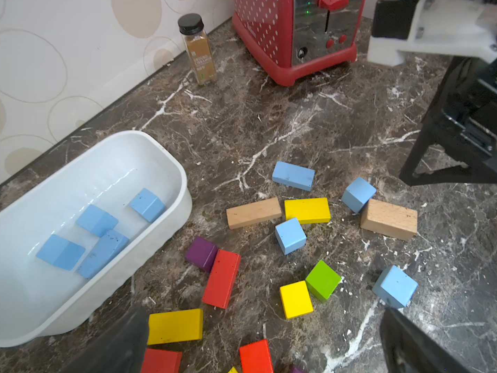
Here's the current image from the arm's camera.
**Question:** Report the point-to-point distance between the yellow block @ x=173, y=327 and the white plastic tub @ x=28, y=299. A rough figure will do.
**Answer:** 8 in

**Question:** Checking: how far is the yellow block @ x=173, y=327 from my camera right now? A rough figure will do.
**Answer:** 10 in

**Question:** Before the grasp: does the tan block @ x=391, y=220 fit within a 1.1 in grip aperture?
**Answer:** No

